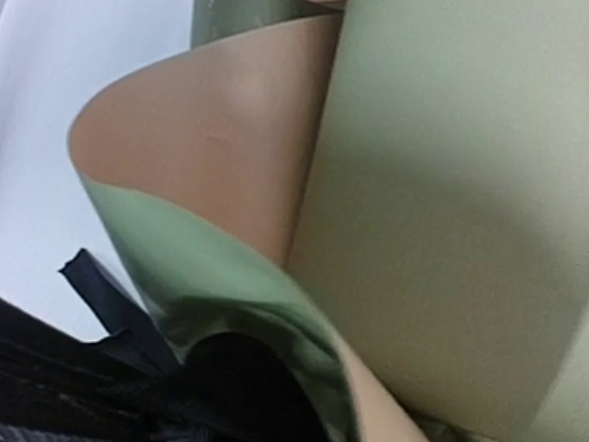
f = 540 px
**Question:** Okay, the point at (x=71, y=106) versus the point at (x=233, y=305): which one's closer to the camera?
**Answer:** Going with the point at (x=233, y=305).

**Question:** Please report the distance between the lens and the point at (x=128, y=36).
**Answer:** It's about 29.5 centimetres away.

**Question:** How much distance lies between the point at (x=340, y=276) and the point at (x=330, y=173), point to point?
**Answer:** The distance is about 2.2 centimetres.

